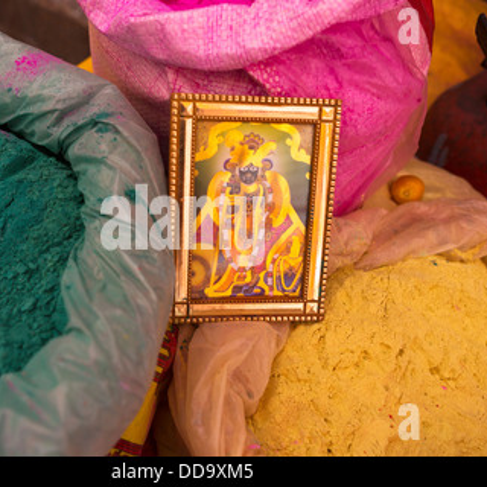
is the framed picture of krishna thinner than 30 cm across
True or false?
Answer:
True
Guess how far the framed picture of krishna is from the lens.
Answer:
Approximately 55.1 cm
